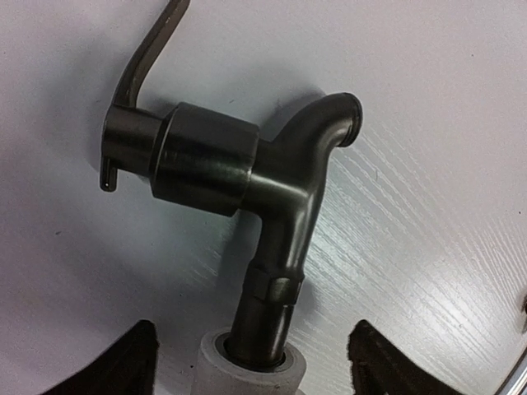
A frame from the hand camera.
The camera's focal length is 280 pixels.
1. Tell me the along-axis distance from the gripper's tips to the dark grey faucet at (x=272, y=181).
0.7 cm
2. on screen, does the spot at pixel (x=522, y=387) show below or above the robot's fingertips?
below
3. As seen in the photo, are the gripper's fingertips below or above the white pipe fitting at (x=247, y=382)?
above
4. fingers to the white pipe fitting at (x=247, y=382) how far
2.5 cm
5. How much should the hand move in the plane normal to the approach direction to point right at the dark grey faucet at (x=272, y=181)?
right: 0.4 cm, up: 5.7 cm
